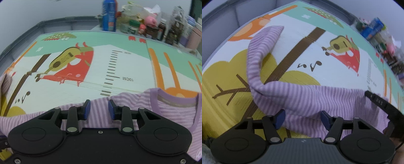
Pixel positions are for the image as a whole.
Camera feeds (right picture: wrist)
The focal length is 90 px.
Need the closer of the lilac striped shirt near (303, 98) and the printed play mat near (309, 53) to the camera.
the lilac striped shirt
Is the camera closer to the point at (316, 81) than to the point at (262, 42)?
nope
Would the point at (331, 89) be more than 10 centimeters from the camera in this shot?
yep
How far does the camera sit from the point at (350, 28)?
36.7 centimeters
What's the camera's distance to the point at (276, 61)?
19.9 centimeters
